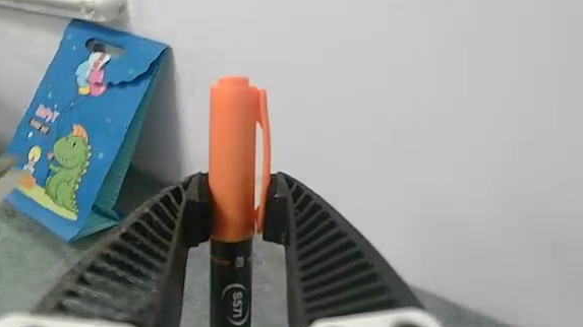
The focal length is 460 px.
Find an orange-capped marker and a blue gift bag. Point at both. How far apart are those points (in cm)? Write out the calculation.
Orange-capped marker: at (238, 106), depth ~ 11.6 cm
Blue gift bag: at (75, 139), depth ~ 59.1 cm
Offset in the image plane ~ 24.5 cm
Depth offset = 59.1 - 11.6 = 47.5 cm
Total distance = sqrt(offset in the image plane**2 + depth offset**2) = sqrt(24.5**2 + 47.5**2) = 53.4 cm
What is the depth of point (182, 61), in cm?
58.4
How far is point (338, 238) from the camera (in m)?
0.098
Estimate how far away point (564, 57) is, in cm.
35.8
